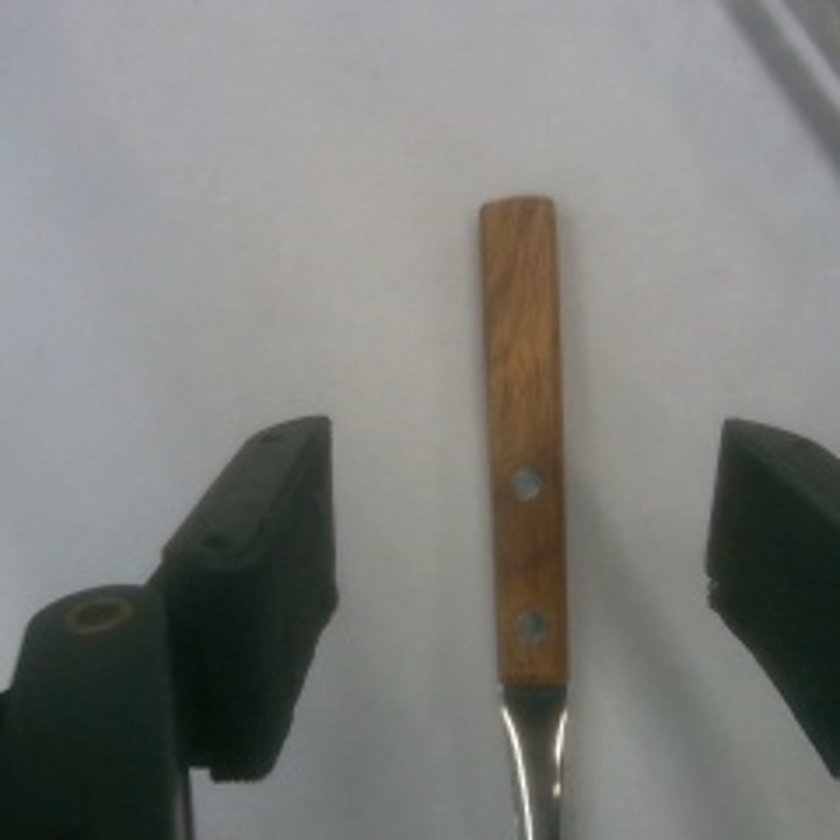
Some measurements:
Q: Before I go further, how long is the knife handle? Report lengths in m. Just the number.
A: 0.10
Q: Need depth of the knife handle from the camera. Report lengths in m. Just the number.
A: 0.16
